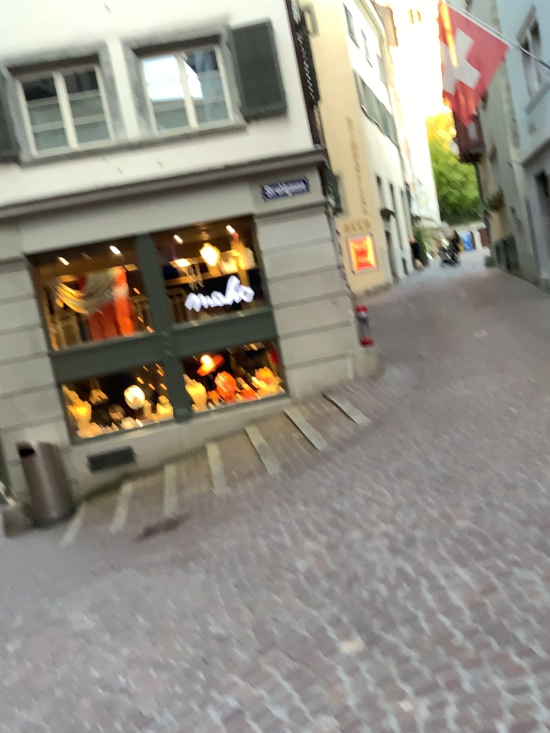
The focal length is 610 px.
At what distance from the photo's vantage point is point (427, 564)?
3.41 meters

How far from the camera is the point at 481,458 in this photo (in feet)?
16.2

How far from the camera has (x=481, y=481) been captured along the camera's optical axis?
445cm

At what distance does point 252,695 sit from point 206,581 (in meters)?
1.63

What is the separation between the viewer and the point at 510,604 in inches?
108

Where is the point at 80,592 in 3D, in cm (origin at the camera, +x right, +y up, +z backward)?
(-149, -181, -474)

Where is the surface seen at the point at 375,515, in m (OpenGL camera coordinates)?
(0.74, -1.14, -4.44)

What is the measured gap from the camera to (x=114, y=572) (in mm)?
4969

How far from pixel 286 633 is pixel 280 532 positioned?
1.65 metres

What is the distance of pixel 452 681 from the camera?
2.35m

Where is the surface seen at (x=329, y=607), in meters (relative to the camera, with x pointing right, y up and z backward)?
(0.30, -1.33, -3.28)

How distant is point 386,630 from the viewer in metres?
2.86

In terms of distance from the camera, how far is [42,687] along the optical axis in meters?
3.42

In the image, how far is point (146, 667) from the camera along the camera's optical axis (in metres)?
3.25
